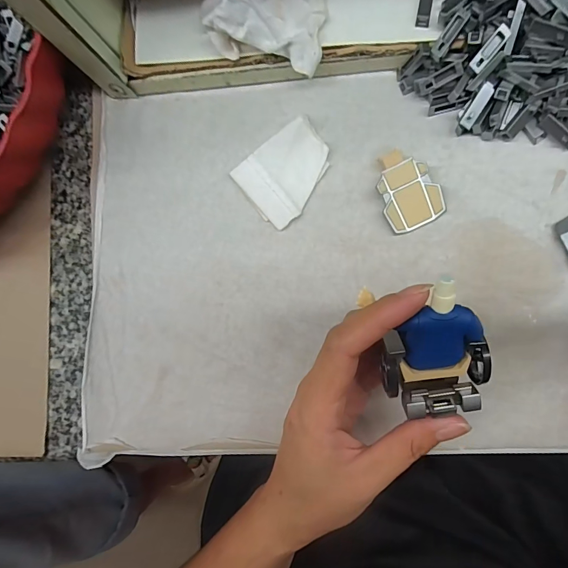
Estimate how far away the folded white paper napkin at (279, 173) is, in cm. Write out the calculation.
Opposite edges: (252, 202), (326, 143)
Actual span ≈ 5.8 cm
Span in pixels = √((326 - 252)² + (202 - 143)²) = 95 px
Focal length ≈ 380 px
Depth = focal length × actual span / span in pixels = 380 × 5.8 / 95 = 23.2 cm
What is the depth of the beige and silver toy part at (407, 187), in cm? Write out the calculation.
Opposite edges: (390, 151), (423, 226)
Actual span ≈ 4.7 cm
Span in pixels = √((423 - 390)² + (226 - 151)²) = 82 px
Depth = focal length × actual span / span in pixels = 380 × 4.7 / 82 = 21.8 cm
